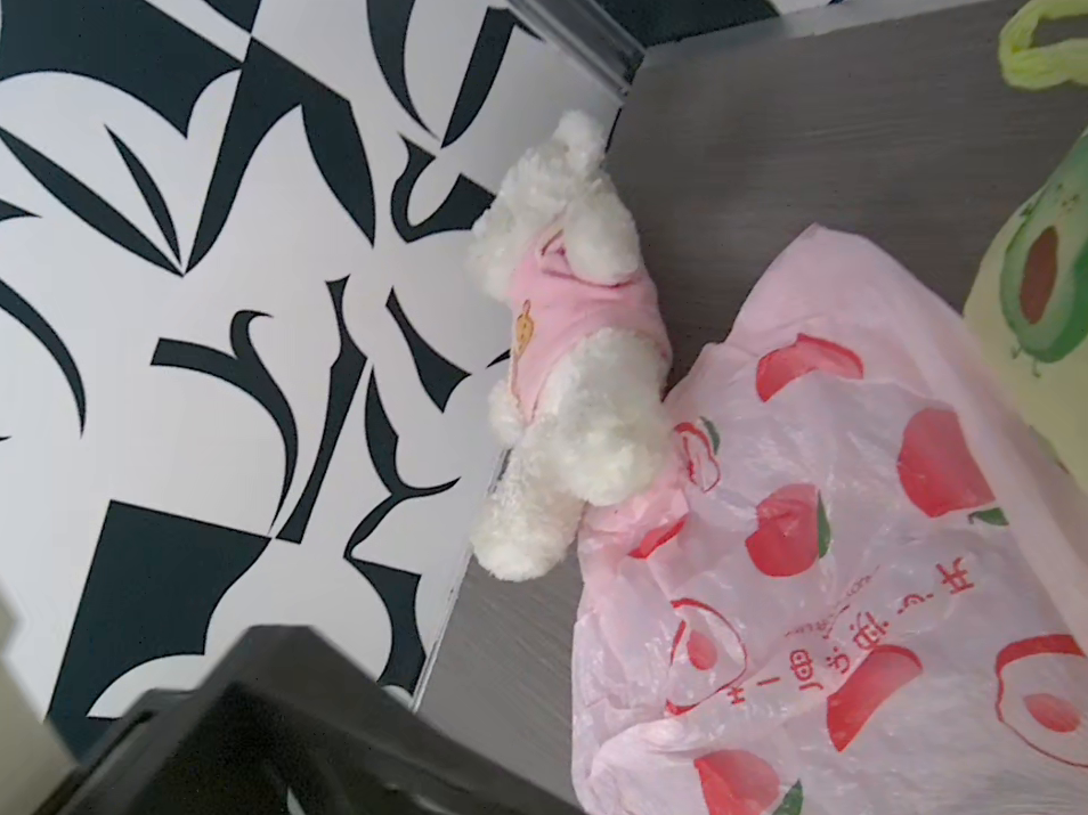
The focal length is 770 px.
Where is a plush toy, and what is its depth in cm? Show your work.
Location: (554, 257)
Edges: (567, 114), (572, 537)
Span in pixels = √((572 - 567)² + (537 - 114)²) = 423 px
Real span ≈ 28.7 cm
Distance from the camera = focal length × real span / span in pixels = 770 × 28.7 / 423 = 52.2 cm
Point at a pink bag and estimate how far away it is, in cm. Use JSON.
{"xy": [890, 669], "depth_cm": 36.3}
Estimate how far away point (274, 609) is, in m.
0.667
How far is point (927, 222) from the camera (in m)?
0.426
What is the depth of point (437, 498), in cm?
72.9
